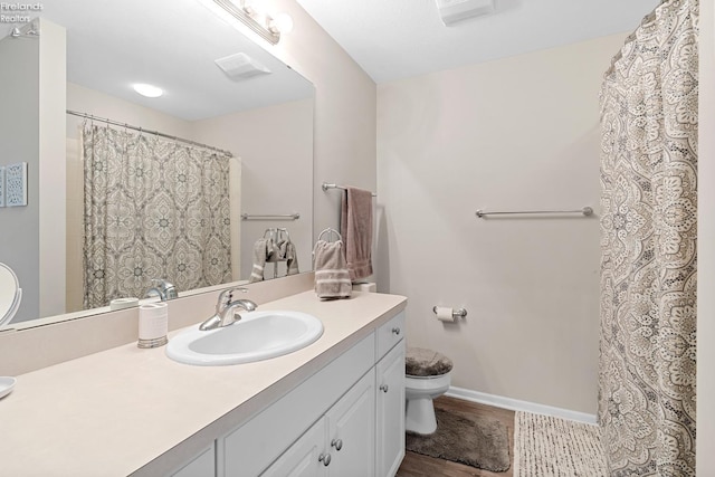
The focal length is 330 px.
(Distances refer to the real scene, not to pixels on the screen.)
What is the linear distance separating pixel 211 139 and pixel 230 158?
10 cm

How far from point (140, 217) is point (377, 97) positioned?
1.96 m

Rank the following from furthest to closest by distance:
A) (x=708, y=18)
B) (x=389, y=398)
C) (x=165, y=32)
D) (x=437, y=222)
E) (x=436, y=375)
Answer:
1. (x=437, y=222)
2. (x=436, y=375)
3. (x=389, y=398)
4. (x=165, y=32)
5. (x=708, y=18)

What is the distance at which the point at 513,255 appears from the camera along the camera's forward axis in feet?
6.89

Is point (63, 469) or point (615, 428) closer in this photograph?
point (63, 469)

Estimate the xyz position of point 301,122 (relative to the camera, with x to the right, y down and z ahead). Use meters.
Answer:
(-0.29, -0.61, 1.72)

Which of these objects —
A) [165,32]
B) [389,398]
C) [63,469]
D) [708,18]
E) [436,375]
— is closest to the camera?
[63,469]

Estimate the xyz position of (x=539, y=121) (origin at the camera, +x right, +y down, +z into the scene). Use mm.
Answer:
(1114, -720, 2021)

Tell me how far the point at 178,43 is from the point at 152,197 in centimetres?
56

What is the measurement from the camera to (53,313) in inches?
33.0

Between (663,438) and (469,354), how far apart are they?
4.07 feet

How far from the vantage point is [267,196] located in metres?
1.53

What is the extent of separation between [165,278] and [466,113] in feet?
6.60

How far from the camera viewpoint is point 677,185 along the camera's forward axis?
3.17 feet

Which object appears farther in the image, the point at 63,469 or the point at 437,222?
the point at 437,222

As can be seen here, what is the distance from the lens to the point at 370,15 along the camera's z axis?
5.69 ft

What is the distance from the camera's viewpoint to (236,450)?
0.64 m

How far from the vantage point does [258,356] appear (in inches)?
32.7

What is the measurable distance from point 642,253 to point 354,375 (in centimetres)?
112

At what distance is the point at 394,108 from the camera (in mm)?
2439

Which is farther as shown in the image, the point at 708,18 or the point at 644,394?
the point at 644,394

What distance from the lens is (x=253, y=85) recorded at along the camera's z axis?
56.2 inches

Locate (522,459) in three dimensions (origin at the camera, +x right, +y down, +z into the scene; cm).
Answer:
(81, 109, 163)
